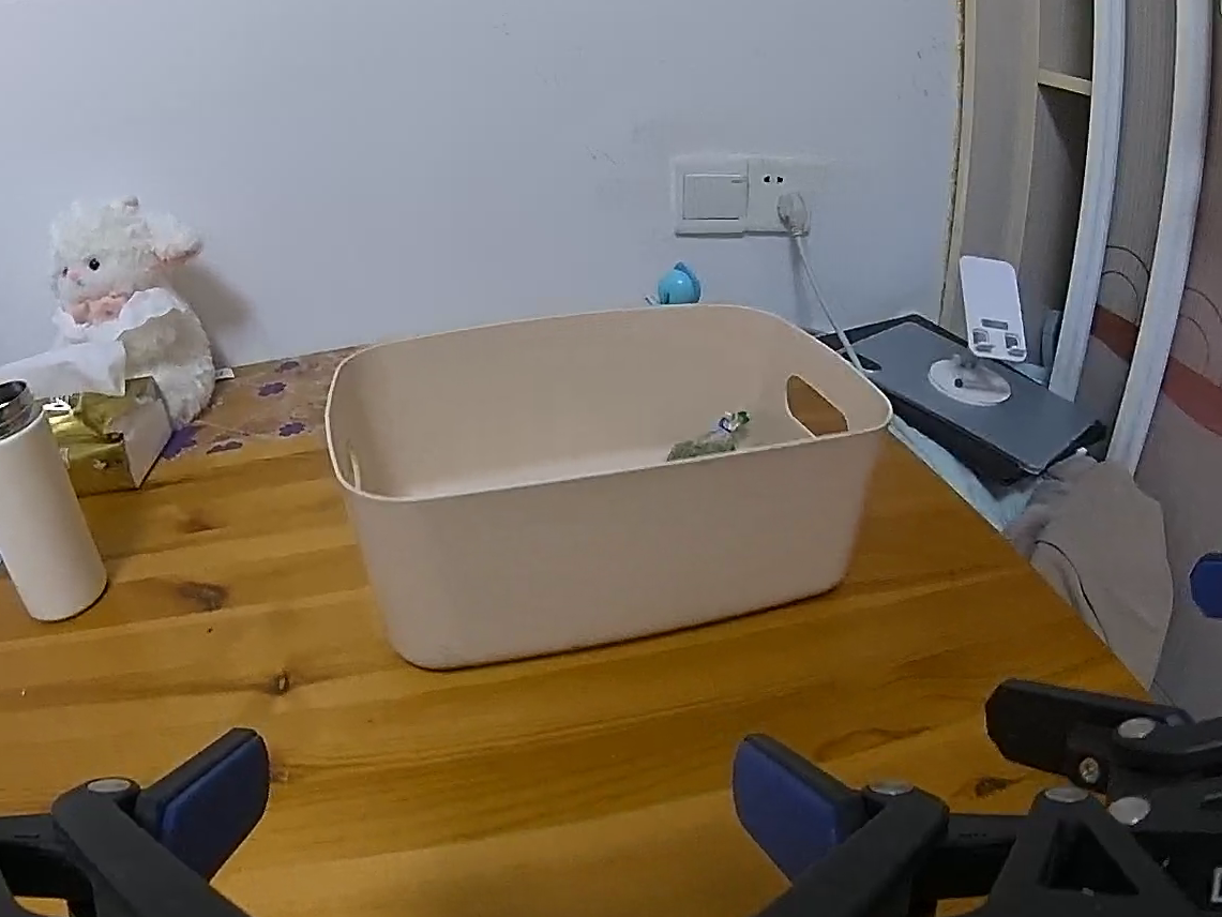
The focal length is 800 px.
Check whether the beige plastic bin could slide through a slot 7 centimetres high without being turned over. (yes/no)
No
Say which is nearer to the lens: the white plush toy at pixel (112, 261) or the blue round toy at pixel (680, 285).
The white plush toy
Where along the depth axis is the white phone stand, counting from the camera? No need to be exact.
Roughly 67 centimetres
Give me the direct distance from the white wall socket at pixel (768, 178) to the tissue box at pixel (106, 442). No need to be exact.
Roughly 73 centimetres
